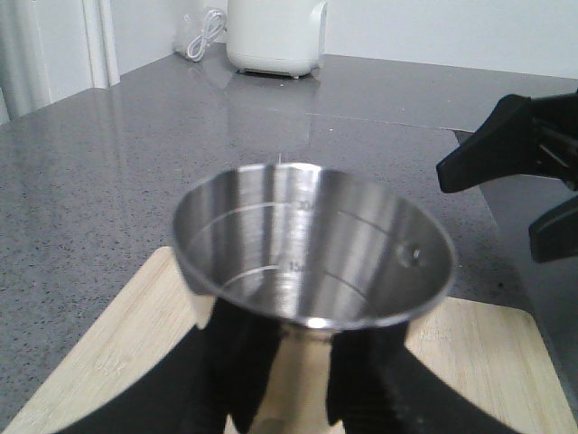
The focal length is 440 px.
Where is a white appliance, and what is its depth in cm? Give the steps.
Location: (275, 36)
Edges: (227, 38), (323, 38)
Size in pixels = 323 - 227 = 96 px
Actual size ≈ 20.6 cm
Depth = focal length · actual size / size in pixels = 440 · 20.6 / 96 = 94.4 cm
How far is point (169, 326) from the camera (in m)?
0.275
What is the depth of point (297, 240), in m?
0.105
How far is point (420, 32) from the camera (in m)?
1.197
